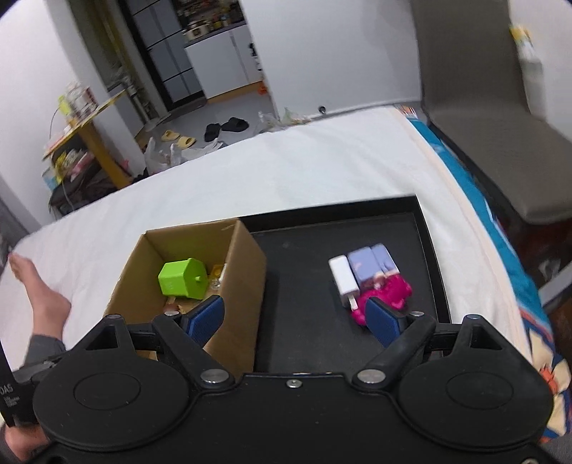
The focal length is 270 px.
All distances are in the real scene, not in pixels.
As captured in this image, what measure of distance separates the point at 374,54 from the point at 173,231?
1.47 metres

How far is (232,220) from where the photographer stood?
0.953 feet

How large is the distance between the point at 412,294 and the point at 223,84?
107.29 inches

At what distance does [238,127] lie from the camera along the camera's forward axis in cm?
174.5

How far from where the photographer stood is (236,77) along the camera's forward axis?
2.27 metres

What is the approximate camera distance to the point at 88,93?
89.6 cm

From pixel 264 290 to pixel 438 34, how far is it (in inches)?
28.77

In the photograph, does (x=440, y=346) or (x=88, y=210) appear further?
(x=88, y=210)

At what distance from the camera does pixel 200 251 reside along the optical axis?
32.7 centimetres

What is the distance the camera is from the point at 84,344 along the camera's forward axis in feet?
0.20

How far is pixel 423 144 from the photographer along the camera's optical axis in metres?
0.44

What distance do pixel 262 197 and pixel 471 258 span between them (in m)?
0.35

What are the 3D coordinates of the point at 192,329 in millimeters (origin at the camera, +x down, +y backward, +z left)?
(36, -93, 39)

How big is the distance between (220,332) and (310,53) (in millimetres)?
1461

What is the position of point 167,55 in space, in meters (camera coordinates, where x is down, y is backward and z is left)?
(-2.119, -2.330, 1.487)

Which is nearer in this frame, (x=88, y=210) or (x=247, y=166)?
(x=247, y=166)

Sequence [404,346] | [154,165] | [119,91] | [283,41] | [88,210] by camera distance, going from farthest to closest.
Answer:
[119,91], [154,165], [283,41], [88,210], [404,346]

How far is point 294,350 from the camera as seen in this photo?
0.896ft

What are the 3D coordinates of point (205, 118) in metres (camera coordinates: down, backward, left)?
(-1.090, -2.191, 0.813)

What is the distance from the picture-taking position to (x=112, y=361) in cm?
5.3

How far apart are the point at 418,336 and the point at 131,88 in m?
3.39

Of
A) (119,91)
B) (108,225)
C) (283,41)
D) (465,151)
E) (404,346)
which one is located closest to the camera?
(404,346)

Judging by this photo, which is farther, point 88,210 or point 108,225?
point 88,210
